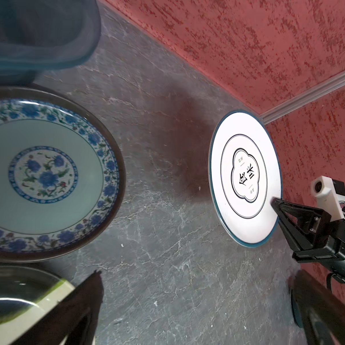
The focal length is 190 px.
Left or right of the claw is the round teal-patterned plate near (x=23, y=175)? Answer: Left, that's it.
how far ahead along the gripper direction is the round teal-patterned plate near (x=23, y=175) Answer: It's 9.6 cm.
